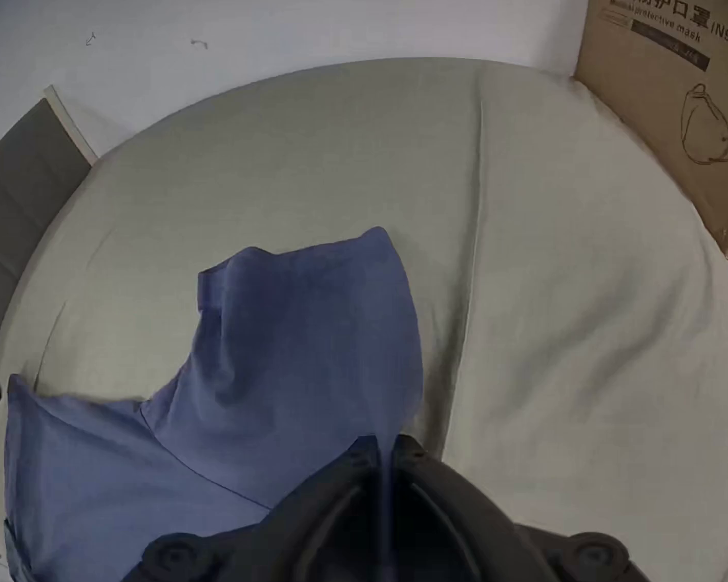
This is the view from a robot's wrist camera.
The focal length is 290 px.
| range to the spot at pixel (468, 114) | 32.8 cm |
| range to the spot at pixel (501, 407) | 14.4 cm |
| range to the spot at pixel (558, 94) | 38.6 cm |
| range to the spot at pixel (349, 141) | 31.3 cm |
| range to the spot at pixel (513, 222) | 21.5 cm |
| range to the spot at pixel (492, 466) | 12.7 cm |
